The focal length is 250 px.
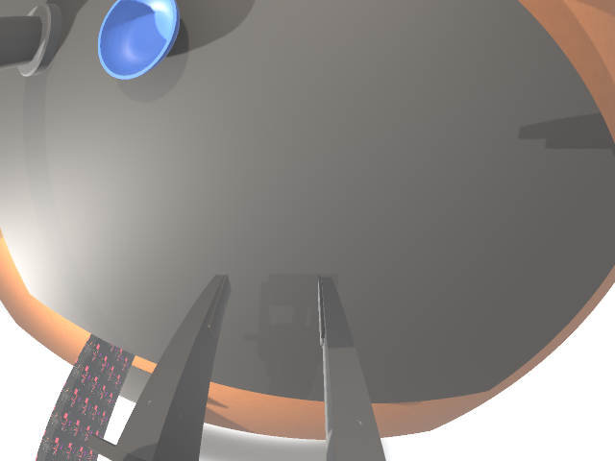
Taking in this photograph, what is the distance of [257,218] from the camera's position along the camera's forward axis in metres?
0.229

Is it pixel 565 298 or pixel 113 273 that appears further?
pixel 565 298

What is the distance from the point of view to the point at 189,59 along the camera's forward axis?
0.150 m

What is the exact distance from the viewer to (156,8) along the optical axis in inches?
4.57

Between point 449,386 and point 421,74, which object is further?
point 449,386

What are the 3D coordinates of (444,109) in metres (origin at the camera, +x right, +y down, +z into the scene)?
(0.116, -0.102, 0.171)

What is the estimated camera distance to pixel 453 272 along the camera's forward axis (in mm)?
267

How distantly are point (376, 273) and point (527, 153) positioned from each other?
0.221 metres

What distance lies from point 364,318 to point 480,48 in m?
0.332

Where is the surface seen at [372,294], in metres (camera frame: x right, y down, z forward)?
(0.078, 0.076, 0.283)

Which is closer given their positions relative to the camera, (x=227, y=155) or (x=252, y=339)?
(x=227, y=155)

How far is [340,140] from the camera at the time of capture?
7.49 inches

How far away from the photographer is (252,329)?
32.4 centimetres

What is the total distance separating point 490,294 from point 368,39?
365mm

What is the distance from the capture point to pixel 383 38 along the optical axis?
0.144m

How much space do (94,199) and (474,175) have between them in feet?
1.357

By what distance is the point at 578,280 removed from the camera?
302mm

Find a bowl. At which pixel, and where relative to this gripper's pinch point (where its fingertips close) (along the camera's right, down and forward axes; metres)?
(137, 36), offset (-0.128, -0.190, 0.014)
